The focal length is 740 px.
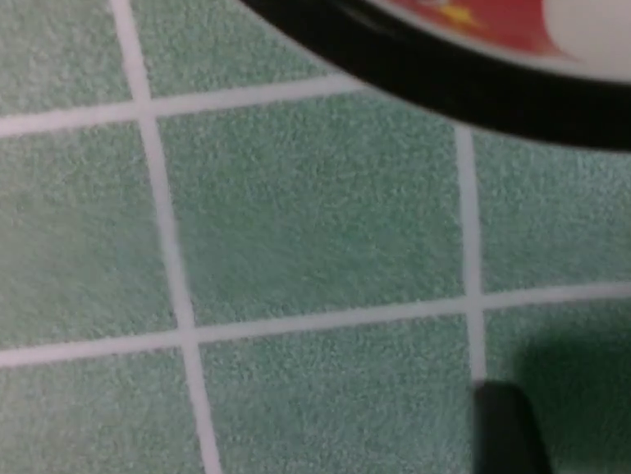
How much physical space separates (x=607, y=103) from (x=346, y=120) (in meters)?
0.054

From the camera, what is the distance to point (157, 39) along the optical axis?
109 millimetres

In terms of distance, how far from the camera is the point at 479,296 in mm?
118

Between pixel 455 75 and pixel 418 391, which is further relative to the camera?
pixel 418 391

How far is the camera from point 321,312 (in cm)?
12.0

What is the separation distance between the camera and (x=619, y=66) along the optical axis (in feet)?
0.205

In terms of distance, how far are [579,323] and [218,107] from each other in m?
0.066

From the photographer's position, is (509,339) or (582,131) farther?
(509,339)

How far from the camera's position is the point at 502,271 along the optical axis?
0.381ft

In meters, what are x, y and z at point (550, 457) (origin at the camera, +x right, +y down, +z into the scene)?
(0.041, 0.038, 0.125)

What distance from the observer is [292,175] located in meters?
0.113

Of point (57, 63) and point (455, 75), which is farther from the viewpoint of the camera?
point (57, 63)

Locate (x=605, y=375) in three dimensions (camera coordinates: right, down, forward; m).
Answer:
(0.048, 0.023, 0.121)

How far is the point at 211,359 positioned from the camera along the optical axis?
0.123 metres

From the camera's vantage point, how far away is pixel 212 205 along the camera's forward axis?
115 millimetres

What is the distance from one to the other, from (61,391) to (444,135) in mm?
75

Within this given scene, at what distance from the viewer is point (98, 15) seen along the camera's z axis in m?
0.108

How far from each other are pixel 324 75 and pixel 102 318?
5.2cm

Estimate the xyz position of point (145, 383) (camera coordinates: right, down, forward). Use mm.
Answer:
(-28, 24, 125)

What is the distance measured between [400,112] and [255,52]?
2.3 cm

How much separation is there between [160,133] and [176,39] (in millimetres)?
14
